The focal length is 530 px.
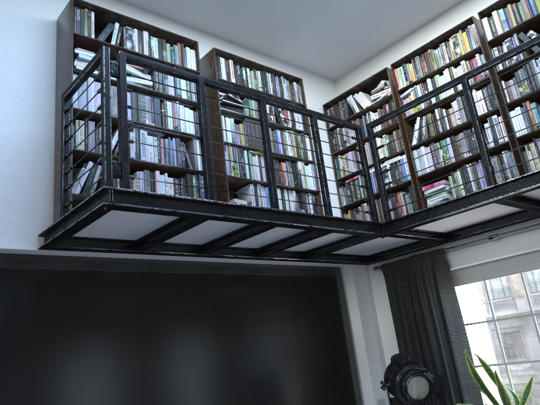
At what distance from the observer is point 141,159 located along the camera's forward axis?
3588 mm

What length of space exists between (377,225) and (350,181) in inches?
49.2

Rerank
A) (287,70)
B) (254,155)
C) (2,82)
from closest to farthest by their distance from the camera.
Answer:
(2,82) → (254,155) → (287,70)

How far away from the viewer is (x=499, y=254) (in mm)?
4292

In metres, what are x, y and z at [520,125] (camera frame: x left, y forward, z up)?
(-1.90, 3.99, 0.59)

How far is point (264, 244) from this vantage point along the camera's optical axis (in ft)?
13.7

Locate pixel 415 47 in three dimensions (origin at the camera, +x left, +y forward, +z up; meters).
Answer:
(-1.43, 5.11, 1.52)

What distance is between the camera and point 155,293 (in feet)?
12.4

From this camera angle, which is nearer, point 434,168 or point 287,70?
point 434,168

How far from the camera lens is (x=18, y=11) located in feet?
11.8

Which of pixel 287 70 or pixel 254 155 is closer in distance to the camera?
pixel 254 155

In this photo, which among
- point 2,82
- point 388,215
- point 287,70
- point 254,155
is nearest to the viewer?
point 2,82

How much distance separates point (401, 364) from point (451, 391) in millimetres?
764

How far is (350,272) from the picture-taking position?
16.8 ft

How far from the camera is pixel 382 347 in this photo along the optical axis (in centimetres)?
504

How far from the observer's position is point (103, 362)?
11.2 feet

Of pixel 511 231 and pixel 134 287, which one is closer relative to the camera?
pixel 134 287

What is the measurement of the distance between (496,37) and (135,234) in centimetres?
319

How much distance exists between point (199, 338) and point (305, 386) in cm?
110

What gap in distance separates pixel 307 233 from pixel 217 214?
1.08 metres

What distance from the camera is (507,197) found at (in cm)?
336

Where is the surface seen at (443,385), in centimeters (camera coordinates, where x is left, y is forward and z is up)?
(-122, 377, -128)

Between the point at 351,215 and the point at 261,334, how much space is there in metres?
1.55
